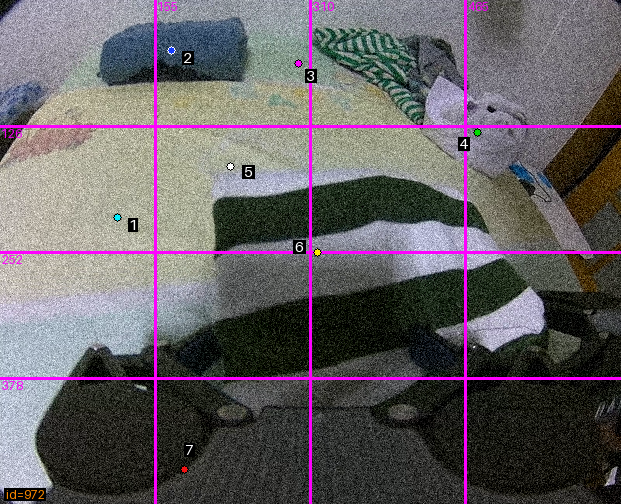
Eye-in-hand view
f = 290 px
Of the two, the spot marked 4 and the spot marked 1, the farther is the spot marked 4.
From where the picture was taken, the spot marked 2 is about 23.9 cm away.
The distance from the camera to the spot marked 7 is 3.9 cm.
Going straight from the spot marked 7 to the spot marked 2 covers 37.8 cm.
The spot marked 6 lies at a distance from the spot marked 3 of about 41.5 cm.
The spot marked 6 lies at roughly 13.1 cm from the camera.
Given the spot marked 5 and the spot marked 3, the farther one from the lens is the spot marked 3.
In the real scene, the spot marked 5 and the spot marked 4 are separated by 31.3 cm, point to point.
